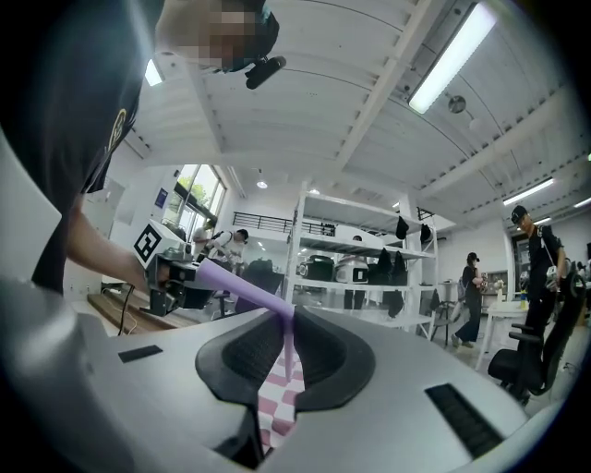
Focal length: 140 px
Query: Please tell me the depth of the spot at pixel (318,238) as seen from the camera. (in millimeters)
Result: 1260 millimeters
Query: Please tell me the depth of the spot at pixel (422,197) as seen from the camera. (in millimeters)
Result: 2161 millimeters
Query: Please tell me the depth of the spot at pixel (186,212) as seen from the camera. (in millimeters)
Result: 3953 millimeters
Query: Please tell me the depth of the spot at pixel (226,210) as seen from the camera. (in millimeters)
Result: 6122 millimeters
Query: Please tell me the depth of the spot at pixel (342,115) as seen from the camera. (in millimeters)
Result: 1295 millimeters
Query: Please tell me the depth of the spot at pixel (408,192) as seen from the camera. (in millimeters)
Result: 2140 millimeters
